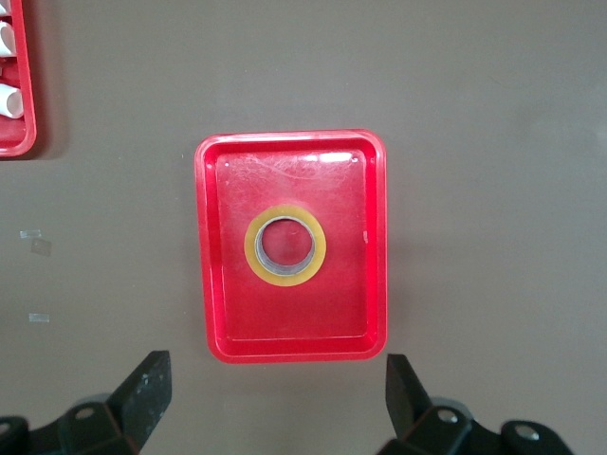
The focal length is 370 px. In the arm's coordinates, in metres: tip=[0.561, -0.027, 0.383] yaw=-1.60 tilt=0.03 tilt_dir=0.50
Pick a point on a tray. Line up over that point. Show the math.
Tray: pixel (237, 313)
Going straight down, the gripper lands at: (299, 245)
Gap right in the image ≈ -0.097 m
Gap up in the image ≈ -0.105 m
Image right, in the arm's axes = (cos(yaw), sin(yaw)) = (cos(-1.60), sin(-1.60)) = (-0.029, -1.000)
Image up, in the arm's axes = (-sin(yaw), cos(yaw)) = (1.000, -0.029)
Move = gap right * image right + gap up * image up = -0.097 * (-0.029, -1.000) + (-0.105) * (1.000, -0.029) = (-0.102, 0.100) m
Target = tip + move = (0.561, -0.027) + (-0.102, 0.100) = (0.459, 0.073) m
Length of the move = sqrt((-0.102)^2 + 0.100^2) = 0.143 m
Lined up to begin with (within 0.02 m)? 0.143 >= 0.02, so no
